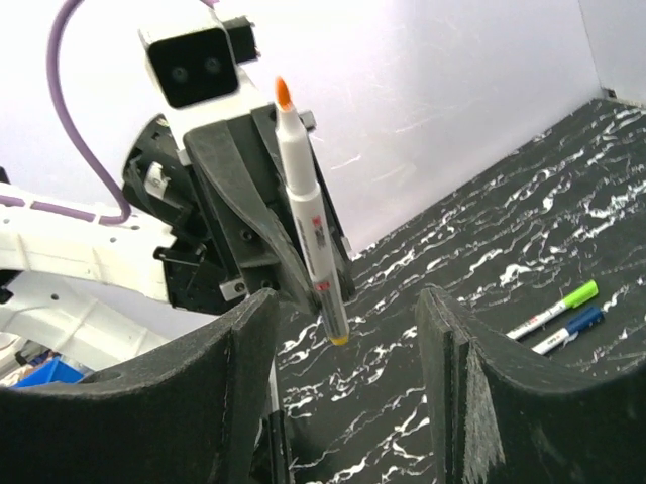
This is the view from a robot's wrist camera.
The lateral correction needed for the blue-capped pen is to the right.
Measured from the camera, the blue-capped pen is 45.2 centimeters away.
